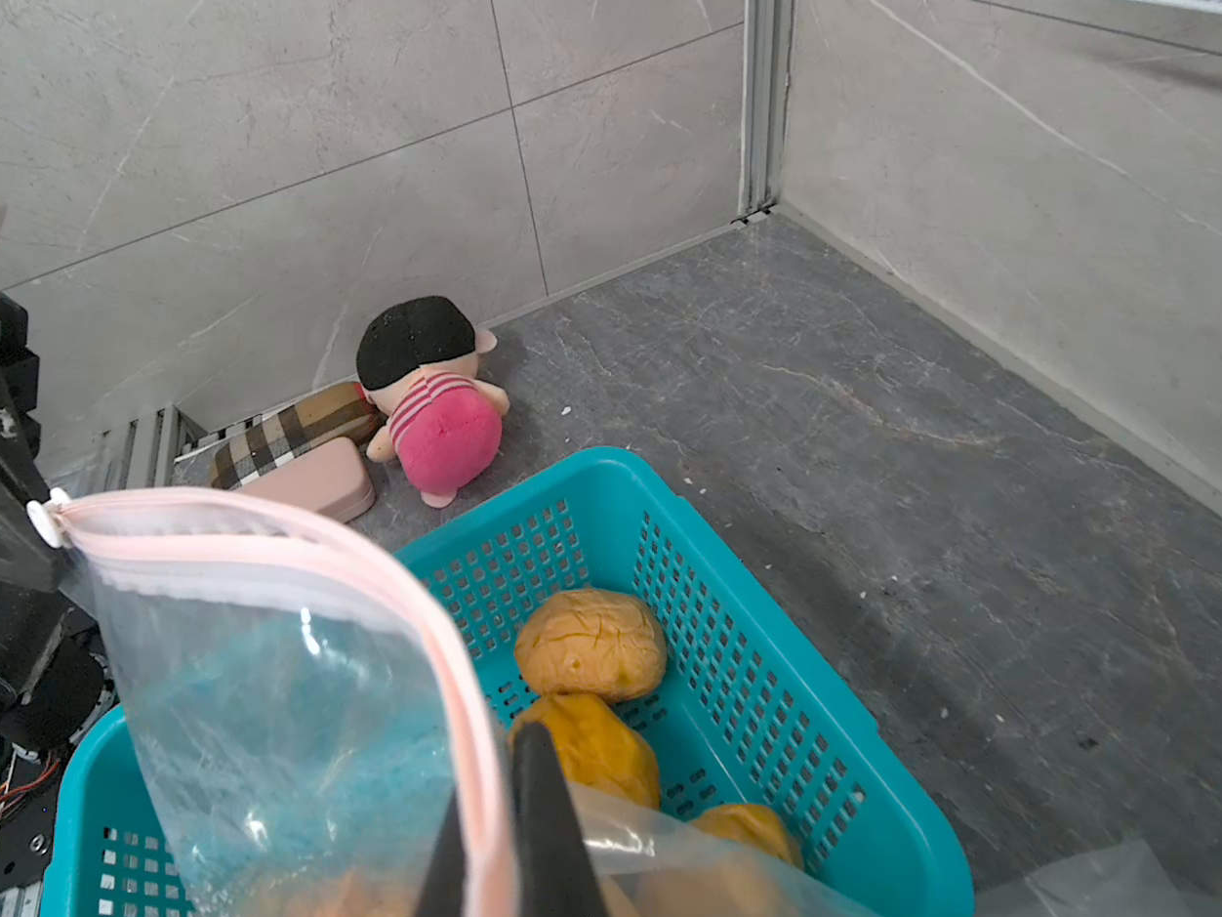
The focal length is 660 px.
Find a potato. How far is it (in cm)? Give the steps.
Position in the image: (591, 646)
Edges: (518, 636), (666, 652)
Apparent size = √((666 − 518)² + (652 − 636)²) = 149 px
True size ≈ 8.7 cm
Depth = focal length × true size ÷ apparent size = 660 × 8.7 ÷ 149 = 38.5 cm
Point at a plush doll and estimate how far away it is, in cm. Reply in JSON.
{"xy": [416, 356], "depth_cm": 57.4}
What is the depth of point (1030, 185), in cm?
48.5
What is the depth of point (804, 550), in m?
0.448
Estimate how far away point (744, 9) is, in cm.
68.1
